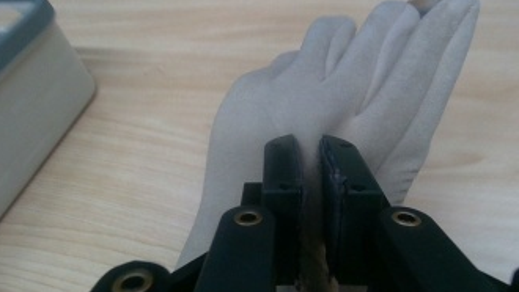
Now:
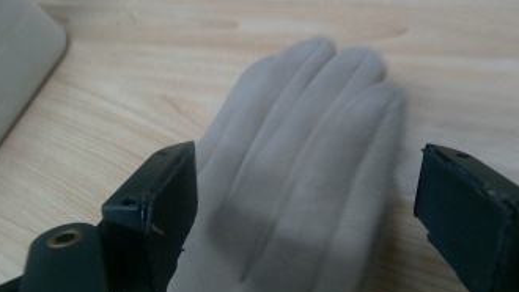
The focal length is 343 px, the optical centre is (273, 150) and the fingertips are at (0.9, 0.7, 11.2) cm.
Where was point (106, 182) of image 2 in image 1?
[170, 188]
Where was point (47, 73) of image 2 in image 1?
[81, 111]
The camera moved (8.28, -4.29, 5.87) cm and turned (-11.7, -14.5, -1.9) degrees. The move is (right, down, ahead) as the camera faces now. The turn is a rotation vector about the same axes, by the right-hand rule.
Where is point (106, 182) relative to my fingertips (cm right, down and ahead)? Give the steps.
Same point in image 1: (170, 188)
Lens distortion: small
Without the rotation = (170, 188) rotated by (11.7, 14.5, 1.9) degrees = (260, 115)
Parallax in x = 260 - 106 = 154 px
Pixels from centre = 260 - 273 = -13 px
Depth = (focal length × move right - pixels from centre × move ahead) / parallax = (343 × 8.28 - (-13) × 5.87) / 154 = (2840.04 - (-76.31)) / 154 = 2916.35 / 154 = 18.9 cm
Right of the camera = (x - centre x) × depth / focal length = (106 - 273) × 18.9 / 343 = -9.2 cm
Down from the camera = (y - centre y) × depth / focal length = (182 - 150) × 18.9 / 343 = 1.8 cm
From the fingertips = (right, down, depth) - fingertips = (-9.2, 1.8, 18.9) - (0.9, 0.7, 11.2) = (-10.1, 1.1, 7.7) cm
Between the fingers? no
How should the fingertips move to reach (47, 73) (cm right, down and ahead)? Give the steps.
Same point in image 1: (81, 111)
Lens distortion: small
Without the rotation = (81, 111) rotated by (11.7, 14.5, 1.9) degrees = (180, 40)
Parallax in x = 180 - 47 = 133 px
Pixels from centre = 180 - 273 = -93 px
Depth = (focal length × move right - pixels from centre × move ahead) / parallax = (343 × 8.28 - (-93) × 5.87) / 133 = (2840.04 - (-545.91)) / 133 = 3385.95 / 133 = 25.5 cm
Right of the camera = (x - centre x) × depth / focal length = (47 - 273) × 25.5 / 343 = -16.8 cm
Down from the camera = (y - centre y) × depth / focal length = (73 - 150) × 25.5 / 343 = -5.7 cm
From the fingertips = (right, down, depth) - fingertips = (-16.8, -5.7, 25.5) - (0.9, 0.7, 11.2) = (-17.7, -6.4, 14.3) cm
Between the fingers? no
